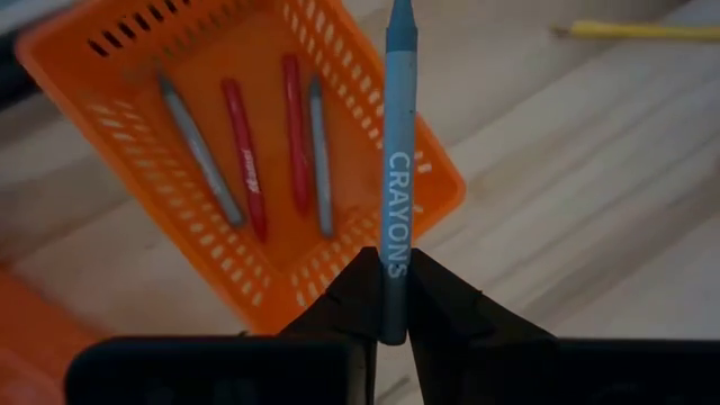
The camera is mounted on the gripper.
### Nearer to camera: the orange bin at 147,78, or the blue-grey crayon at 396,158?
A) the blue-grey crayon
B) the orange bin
A

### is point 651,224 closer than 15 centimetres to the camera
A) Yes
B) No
B

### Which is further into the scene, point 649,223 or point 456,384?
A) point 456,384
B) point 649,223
B

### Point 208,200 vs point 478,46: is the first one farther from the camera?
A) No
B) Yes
A

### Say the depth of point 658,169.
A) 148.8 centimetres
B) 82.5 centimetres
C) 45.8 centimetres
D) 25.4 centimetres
D

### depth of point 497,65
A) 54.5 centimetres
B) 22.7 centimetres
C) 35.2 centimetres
B

